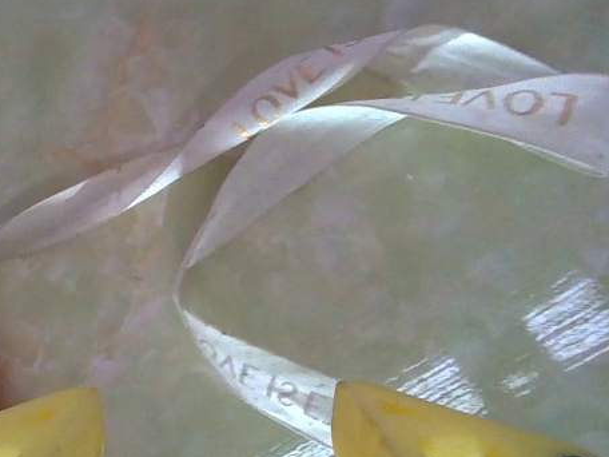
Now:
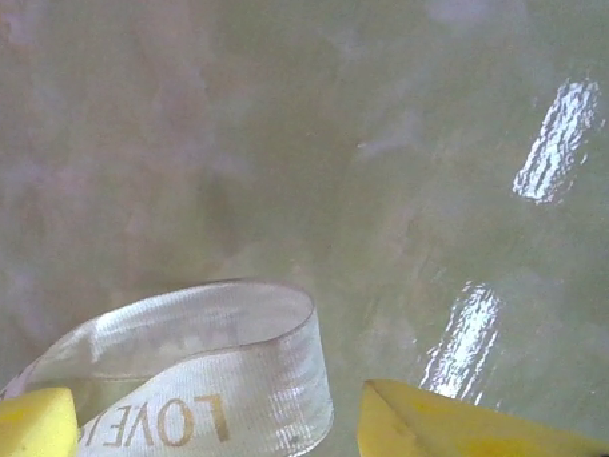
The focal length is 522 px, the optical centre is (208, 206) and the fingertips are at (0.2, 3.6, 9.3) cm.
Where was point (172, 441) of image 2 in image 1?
[516, 110]
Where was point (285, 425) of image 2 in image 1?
[604, 140]
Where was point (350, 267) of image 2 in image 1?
out of view
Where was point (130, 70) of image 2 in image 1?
out of view
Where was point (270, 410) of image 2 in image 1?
[605, 122]
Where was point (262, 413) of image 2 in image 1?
[599, 121]
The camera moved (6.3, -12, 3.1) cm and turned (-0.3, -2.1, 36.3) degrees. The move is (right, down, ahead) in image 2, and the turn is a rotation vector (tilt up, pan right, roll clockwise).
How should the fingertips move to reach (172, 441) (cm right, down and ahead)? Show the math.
Same point in image 1: (516, 110)
Lens distortion: small
Without the rotation = (516, 110) rotated by (0.3, 2.1, -36.3) degrees = (421, -68)
Parallax in y = -68 - 441 = -509 px
Pixels from centre = -68 - 206 = -274 px
Depth = (focal length * move down - pixels from centre * move ahead) / parallax = (522 * (-12) - (-274) * 3.1) / (-509) = (-6264 - (-849.4)) / (-509) = -5414.6 / (-509) = 10.6 cm
Right of the camera = (x - centre x) * depth / focal length = (172 - 208) * 10.6 / 522 = -0.7 cm
Down from the camera = (y - centre y) * depth / focal length = (441 - 206) * 10.6 / 522 = 4.8 cm
Offset = (right, down, depth) - fingertips = (-0.7, 4.8, 10.6) - (0.2, 3.6, 9.3) = (-0.9, 1.2, 1.3) cm
If I closed now, would that point be between the fingertips? maybe
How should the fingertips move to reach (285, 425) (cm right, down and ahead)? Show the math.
Same point in image 1: (604, 140)
Lens distortion: small
Without the rotation = (604, 140) rotated by (0.3, 2.1, -36.3) degrees = (513, -98)
Parallax in y = -98 - 425 = -523 px
Pixels from centre = -98 - 206 = -304 px
Depth = (focal length * move down - pixels from centre * move ahead) / parallax = (522 * (-12) - (-304) * 3.1) / (-523) = (-6264 - (-942.4)) / (-523) = -5321.6 / (-523) = 10.2 cm
Right of the camera = (x - centre x) * depth / focal length = (285 - 208) * 10.2 / 522 = 1.5 cm
Down from the camera = (y - centre y) * depth / focal length = (425 - 206) * 10.2 / 522 = 4.3 cm
Offset = (right, down, depth) - fingertips = (1.5, 4.3, 10.2) - (0.2, 3.6, 9.3) = (1.3, 0.7, 0.9) cm
If I closed now, would that point be between the fingertips? maybe
